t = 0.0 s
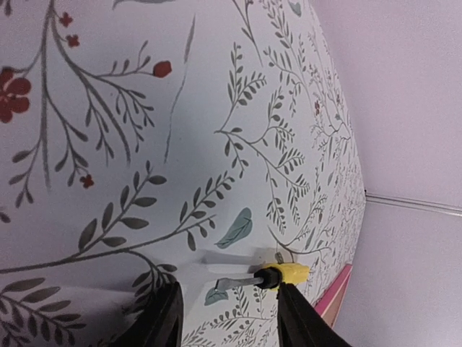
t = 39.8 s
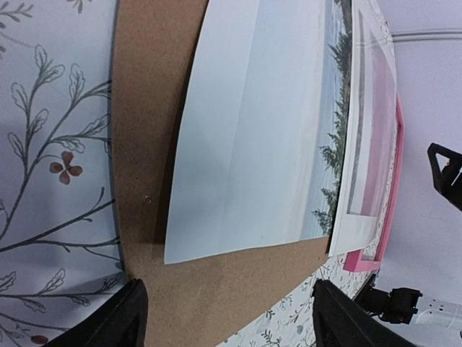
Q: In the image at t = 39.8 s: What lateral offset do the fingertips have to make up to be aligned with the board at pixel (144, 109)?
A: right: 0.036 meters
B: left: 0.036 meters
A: B
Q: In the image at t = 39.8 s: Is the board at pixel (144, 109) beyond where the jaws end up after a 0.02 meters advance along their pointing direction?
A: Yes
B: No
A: A
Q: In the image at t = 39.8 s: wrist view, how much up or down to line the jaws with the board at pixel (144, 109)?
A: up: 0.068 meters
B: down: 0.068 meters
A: A
